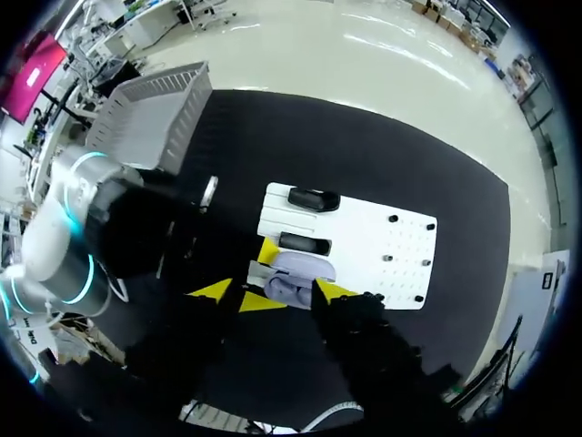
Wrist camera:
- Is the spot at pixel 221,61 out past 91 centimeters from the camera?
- No
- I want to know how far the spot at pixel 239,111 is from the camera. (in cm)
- Approximately 32 centimeters
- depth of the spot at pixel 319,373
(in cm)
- Approximately 23 centimeters
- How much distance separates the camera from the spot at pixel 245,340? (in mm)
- Approximately 251 millimeters
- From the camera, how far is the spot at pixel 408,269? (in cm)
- Approximately 24 centimeters
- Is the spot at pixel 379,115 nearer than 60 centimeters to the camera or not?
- Yes
